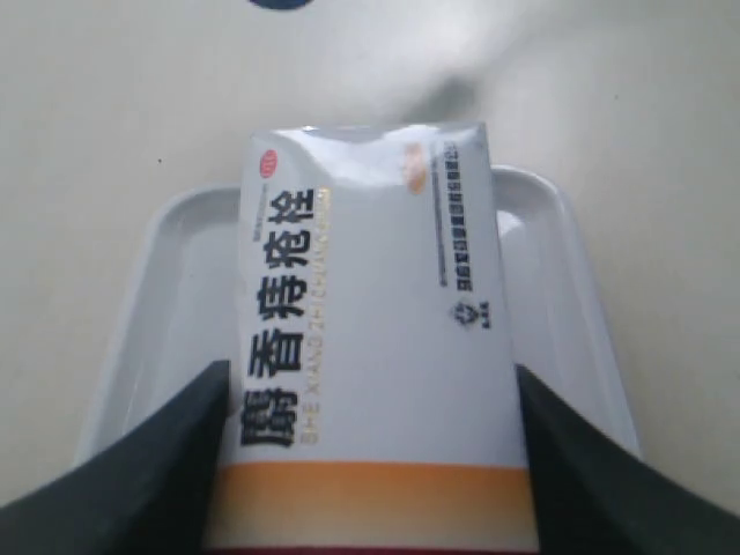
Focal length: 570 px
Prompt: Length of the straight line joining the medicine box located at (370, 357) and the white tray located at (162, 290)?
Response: They're about 18.4 centimetres apart.

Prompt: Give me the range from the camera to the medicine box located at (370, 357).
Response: 9.8 centimetres from the camera.

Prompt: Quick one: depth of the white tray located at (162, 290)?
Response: The camera is 25.7 centimetres from the white tray located at (162, 290).

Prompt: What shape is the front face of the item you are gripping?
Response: Its front face is roughly rectangular.

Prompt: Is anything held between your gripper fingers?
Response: Yes, a box is held between my gripper fingers.

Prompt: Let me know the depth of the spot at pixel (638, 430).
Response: It's about 20.1 centimetres away.

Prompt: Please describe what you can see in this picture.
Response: Two dark gripper fingers hold a white and orange box with Chinese text on it above a white tray with rounded corners on a pale surface.

